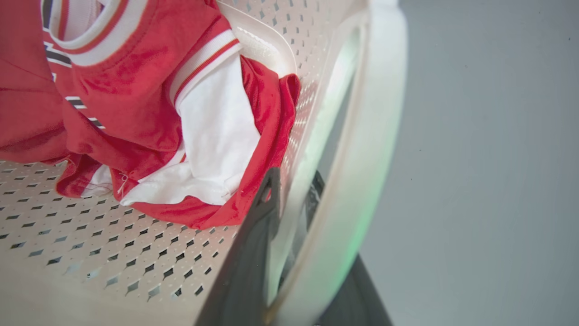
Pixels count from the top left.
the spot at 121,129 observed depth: 19 cm.
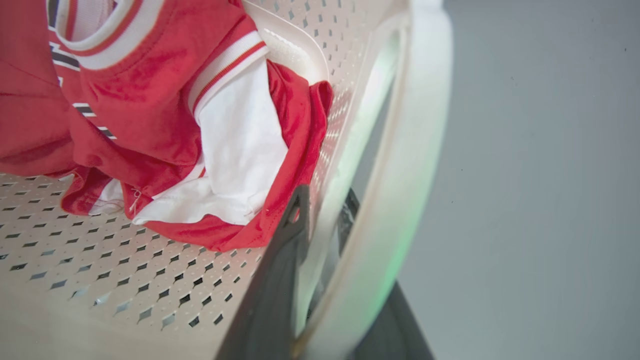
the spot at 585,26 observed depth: 40 cm.
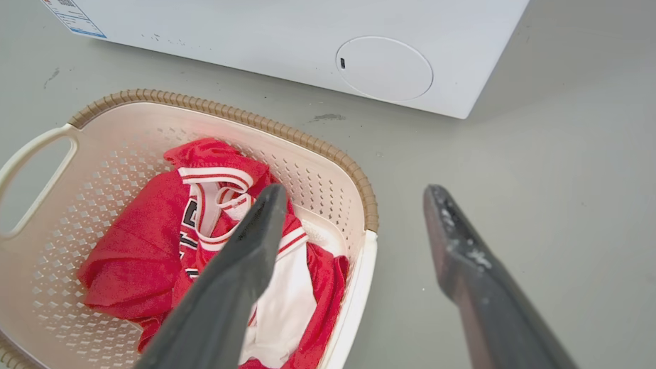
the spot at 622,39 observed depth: 51 cm.
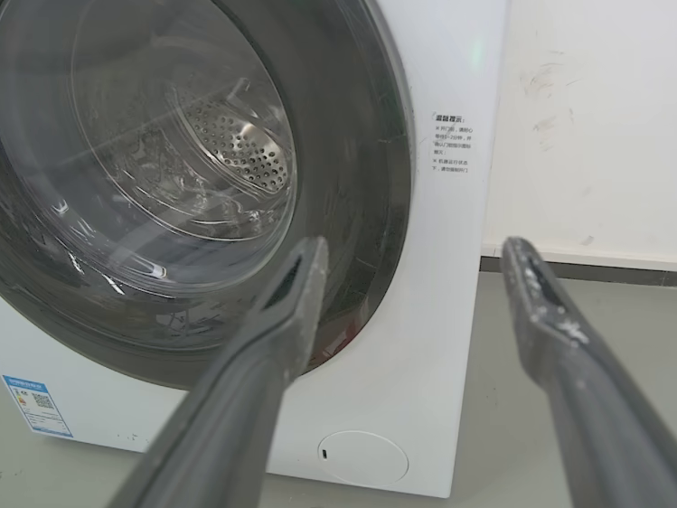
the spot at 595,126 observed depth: 81 cm.
